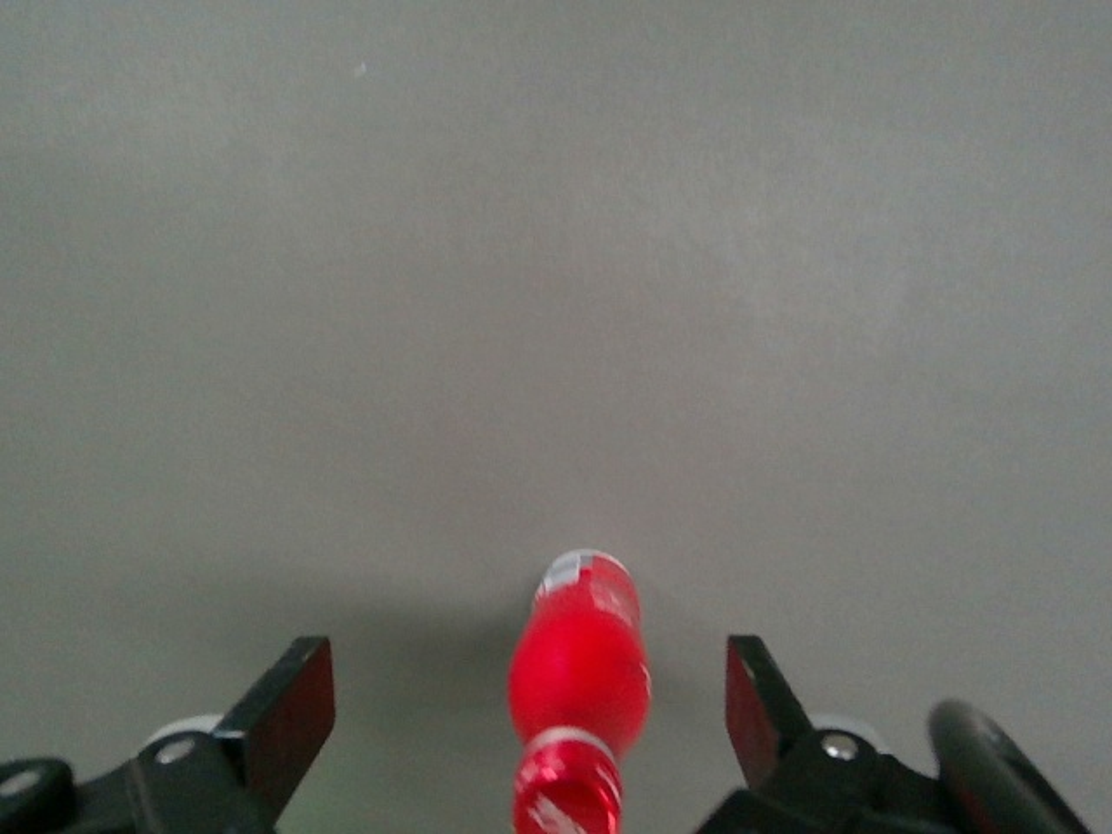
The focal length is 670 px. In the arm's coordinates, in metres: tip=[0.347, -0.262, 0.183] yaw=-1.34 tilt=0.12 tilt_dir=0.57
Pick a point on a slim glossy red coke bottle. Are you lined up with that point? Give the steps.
Slim glossy red coke bottle: at (577, 669)
Going straight down, the gripper lands at: (562, 513)
Gap right in the image ≈ 0.012 m
Gap up in the image ≈ -0.025 m
Image right, in the arm's axes = (cos(yaw), sin(yaw)) = (cos(-1.34), sin(-1.34)) = (0.229, -0.973)
Image up, in the arm's axes = (-sin(yaw), cos(yaw)) = (0.973, 0.229)
Move = gap right × image right + gap up × image up = 0.012 × (0.229, -0.973) + (-0.025) × (0.973, 0.229) = (-0.022, -0.017) m
New position = tip + move = (0.347, -0.262) + (-0.022, -0.017) = (0.325, -0.279) m
Length of the move = √((-0.022)² + (-0.017)²) = 0.028 m
Lined up (within 0.02 m)? 0.028 ≥ 0.02, so no
